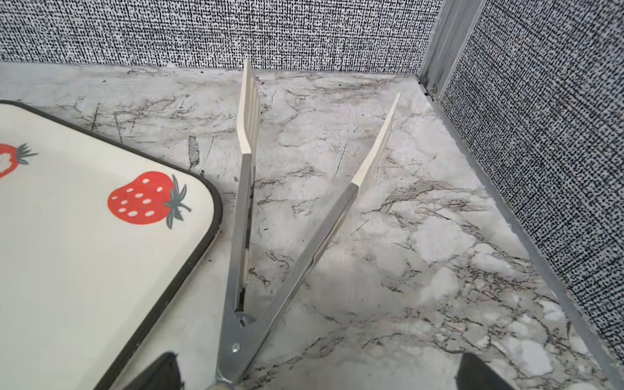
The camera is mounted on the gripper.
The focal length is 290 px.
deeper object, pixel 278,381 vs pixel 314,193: pixel 314,193
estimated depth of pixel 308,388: 17.2 cm
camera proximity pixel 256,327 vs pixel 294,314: pixel 256,327
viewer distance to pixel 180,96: 34.1 cm
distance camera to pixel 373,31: 42.4 cm
